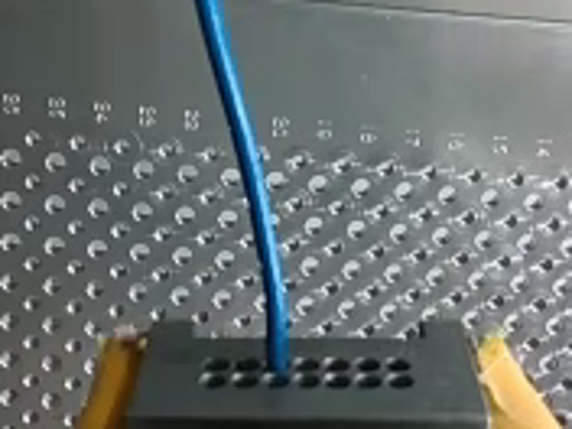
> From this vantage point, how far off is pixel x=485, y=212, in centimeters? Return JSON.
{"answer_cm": 45}
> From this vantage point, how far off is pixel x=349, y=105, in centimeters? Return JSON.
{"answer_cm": 44}
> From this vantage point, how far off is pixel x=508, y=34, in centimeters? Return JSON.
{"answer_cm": 43}
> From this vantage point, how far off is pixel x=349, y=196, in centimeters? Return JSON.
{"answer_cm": 45}
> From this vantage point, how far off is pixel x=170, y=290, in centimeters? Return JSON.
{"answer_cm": 46}
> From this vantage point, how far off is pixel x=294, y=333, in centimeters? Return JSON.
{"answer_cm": 47}
